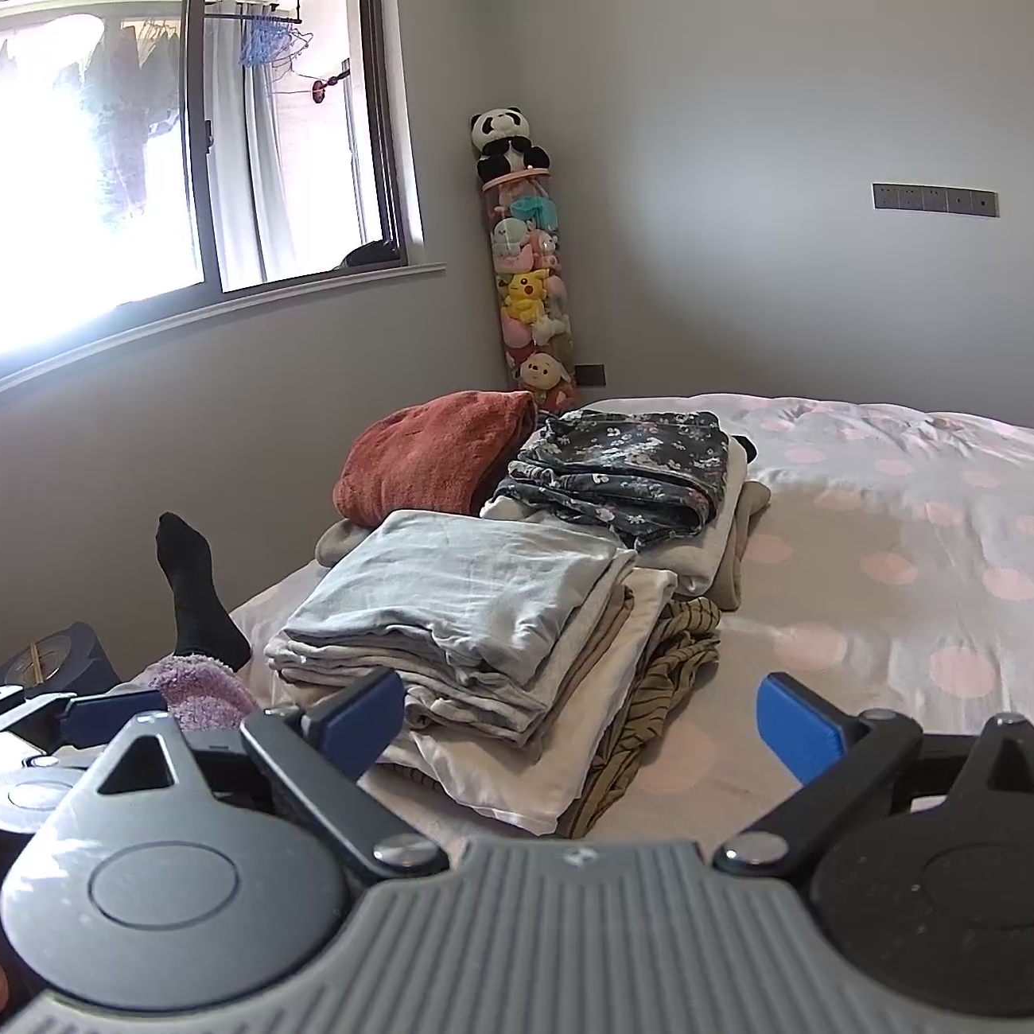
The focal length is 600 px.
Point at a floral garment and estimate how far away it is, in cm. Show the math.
Location: (648, 476)
Opposite edges: (507, 477), (724, 480)
Span in pixels = √((724 - 507)² + (480 - 477)²) = 217 px
Real span ≈ 24.3 cm
Depth = focal length × real span / span in pixels = 600 × 24.3 / 217 = 67.2 cm
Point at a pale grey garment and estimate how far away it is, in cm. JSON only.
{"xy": [472, 601], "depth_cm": 43.6}
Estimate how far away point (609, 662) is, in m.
0.443
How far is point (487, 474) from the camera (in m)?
0.686
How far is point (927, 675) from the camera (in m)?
0.463
